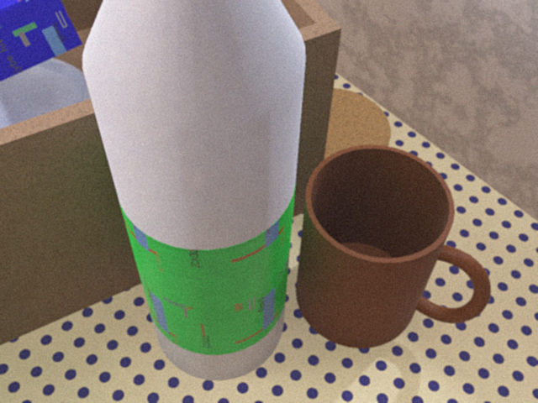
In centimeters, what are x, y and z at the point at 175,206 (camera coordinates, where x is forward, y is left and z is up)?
(26.3, 3.9, -0.2)

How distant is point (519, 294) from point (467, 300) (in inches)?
1.50

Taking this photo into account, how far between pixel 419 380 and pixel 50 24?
0.313 meters

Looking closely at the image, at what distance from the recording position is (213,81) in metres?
0.221

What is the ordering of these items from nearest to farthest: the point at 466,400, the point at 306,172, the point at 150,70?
the point at 150,70 < the point at 466,400 < the point at 306,172

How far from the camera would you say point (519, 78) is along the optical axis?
2.034ft

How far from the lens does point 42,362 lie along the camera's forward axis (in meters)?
0.417

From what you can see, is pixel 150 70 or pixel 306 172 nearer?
pixel 150 70

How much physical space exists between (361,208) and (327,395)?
0.126m

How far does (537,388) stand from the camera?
16.24 inches

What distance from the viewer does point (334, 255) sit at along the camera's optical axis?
1.159 ft

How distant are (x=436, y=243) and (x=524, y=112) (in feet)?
1.149

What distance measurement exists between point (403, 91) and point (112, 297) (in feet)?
1.509

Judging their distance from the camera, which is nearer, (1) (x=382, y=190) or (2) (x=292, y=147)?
(2) (x=292, y=147)

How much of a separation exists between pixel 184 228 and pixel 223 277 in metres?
0.044

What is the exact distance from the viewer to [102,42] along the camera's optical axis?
9.05 inches

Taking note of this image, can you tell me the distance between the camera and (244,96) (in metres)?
0.227

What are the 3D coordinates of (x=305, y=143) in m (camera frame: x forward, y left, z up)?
(0.429, -0.025, 0.039)

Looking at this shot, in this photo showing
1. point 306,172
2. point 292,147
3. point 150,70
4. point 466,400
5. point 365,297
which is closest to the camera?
point 150,70

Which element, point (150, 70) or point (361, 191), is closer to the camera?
point (150, 70)

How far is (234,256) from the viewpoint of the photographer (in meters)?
0.297

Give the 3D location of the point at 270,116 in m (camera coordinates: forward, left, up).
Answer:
(0.237, 0.000, 0.032)

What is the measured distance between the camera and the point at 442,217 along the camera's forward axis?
378 mm
